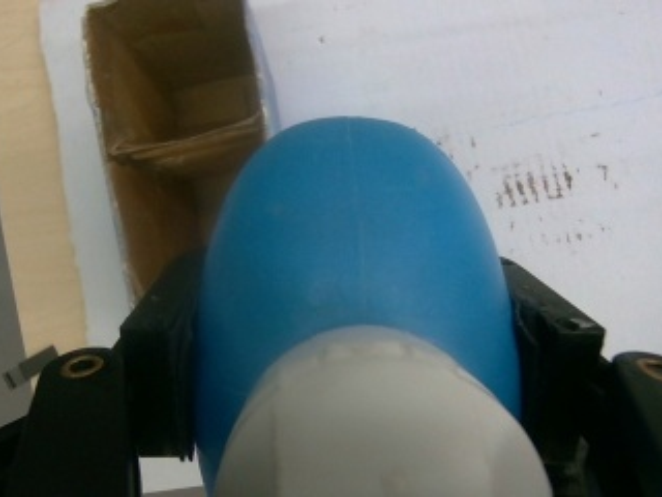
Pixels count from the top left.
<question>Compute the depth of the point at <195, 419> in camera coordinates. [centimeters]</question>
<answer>~7.8 cm</answer>
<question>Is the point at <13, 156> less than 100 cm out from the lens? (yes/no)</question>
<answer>yes</answer>
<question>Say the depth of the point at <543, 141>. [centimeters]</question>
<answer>~43.8 cm</answer>
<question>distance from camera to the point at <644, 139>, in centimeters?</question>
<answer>~44.1 cm</answer>
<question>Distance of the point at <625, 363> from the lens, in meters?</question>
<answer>~0.071 m</answer>
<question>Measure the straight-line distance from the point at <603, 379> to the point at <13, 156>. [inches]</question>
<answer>~21.2 in</answer>
